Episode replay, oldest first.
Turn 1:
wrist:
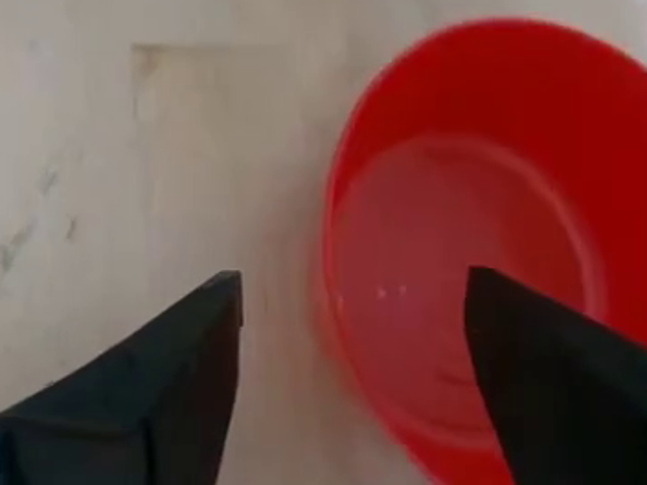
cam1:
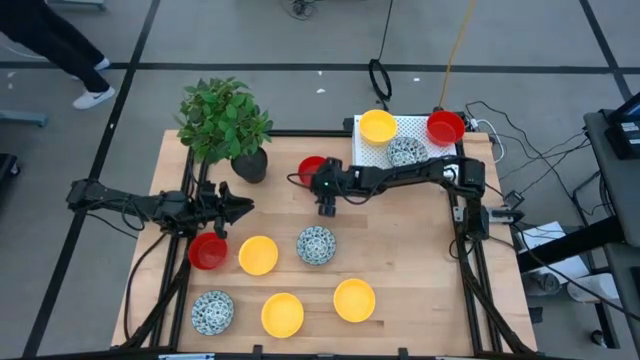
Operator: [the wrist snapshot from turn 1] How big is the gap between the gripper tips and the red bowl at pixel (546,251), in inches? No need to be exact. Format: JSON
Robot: {"value_in": 4}
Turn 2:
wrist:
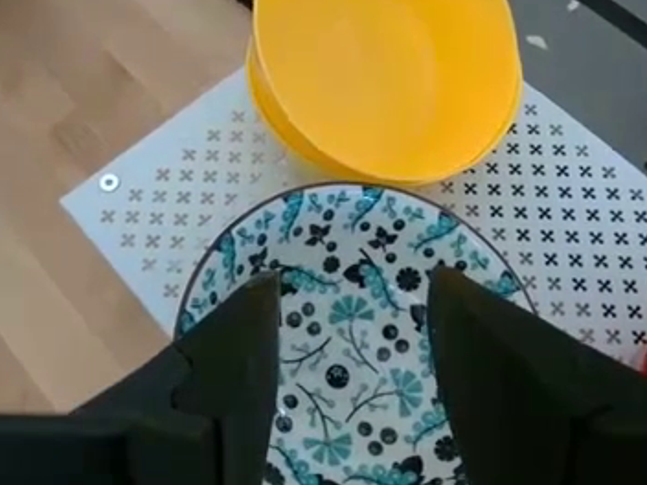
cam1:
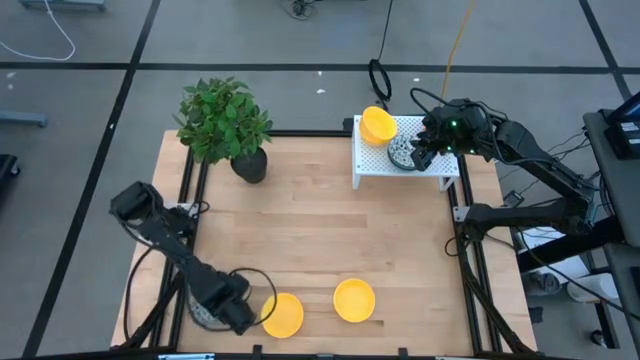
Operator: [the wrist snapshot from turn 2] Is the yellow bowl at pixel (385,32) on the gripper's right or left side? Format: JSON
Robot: {"value": "right"}
